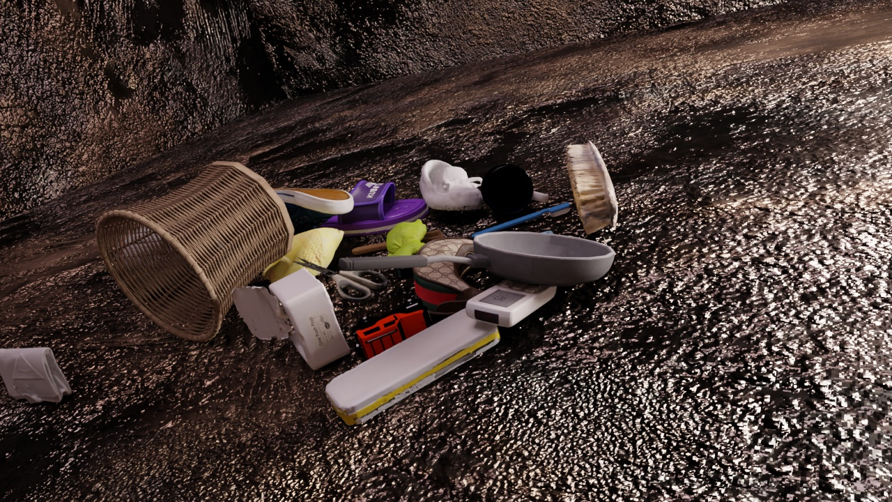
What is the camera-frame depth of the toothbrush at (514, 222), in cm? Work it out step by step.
Edge pixels: (470, 236), (570, 206)
True span across the view ~ 17.1 cm
Apparent span = sqrt((570 - 470)**2 + (236 - 206)**2) = 104 px
Focal length ~ 640 px
Distance = focal length * true span / apparent span = 640 * 17.1 / 104 = 105.2 cm
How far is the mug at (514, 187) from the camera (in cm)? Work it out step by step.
Edge pixels: (479, 188), (548, 197)
True span across the view ~ 12.1 cm
Apparent span = sqrt((548 - 479)**2 + (197 - 188)**2) = 70 px
Distance = focal length * true span / apparent span = 640 * 12.1 / 70 = 110.6 cm
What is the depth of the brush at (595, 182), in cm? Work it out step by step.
Edge pixels: (581, 144), (602, 228)
True span across the view ~ 13.9 cm
Apparent span = sqrt((602 - 581)**2 + (228 - 144)**2) = 87 px
Distance = focal length * true span / apparent span = 640 * 13.9 / 87 = 102.3 cm
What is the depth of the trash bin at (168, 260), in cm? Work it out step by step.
Edge pixels: (99, 223), (247, 284)
True span across the view ~ 29.5 cm
Apparent span = sqrt((247 - 99)**2 + (284 - 223)**2) = 160 px
Distance = focal length * true span / apparent span = 640 * 29.5 / 160 = 118.0 cm
